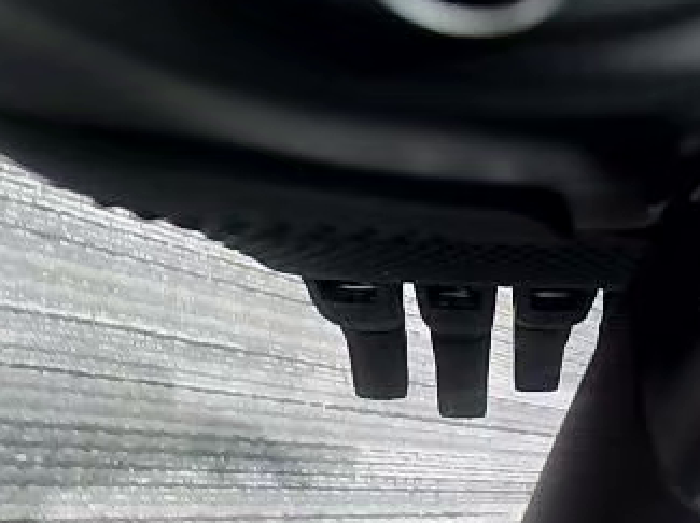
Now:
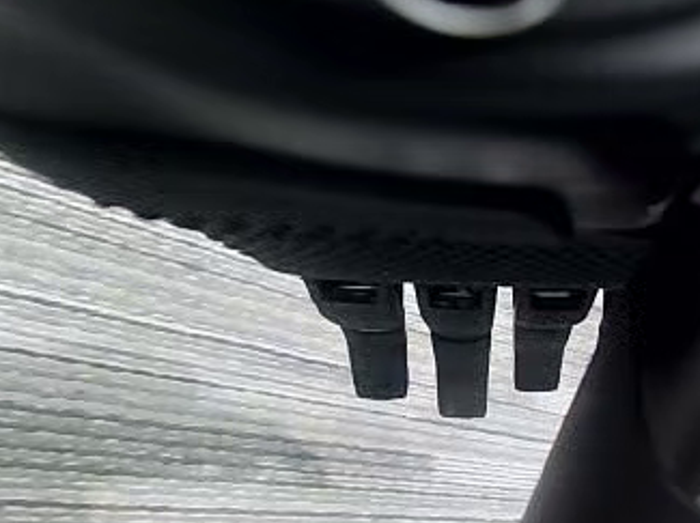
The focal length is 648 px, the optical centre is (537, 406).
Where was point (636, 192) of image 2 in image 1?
on the gripper
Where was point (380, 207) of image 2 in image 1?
on the gripper
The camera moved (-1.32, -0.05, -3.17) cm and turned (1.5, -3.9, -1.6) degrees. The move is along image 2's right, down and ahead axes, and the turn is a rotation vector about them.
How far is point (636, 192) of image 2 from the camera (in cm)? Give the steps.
Match in image 1: it moves with the camera, so can't triangulate
Depth by eye ≈ 6.1 cm
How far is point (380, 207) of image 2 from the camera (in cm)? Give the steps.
Match in image 1: it moves with the camera, so can't triangulate
Depth by eye ≈ 6.1 cm
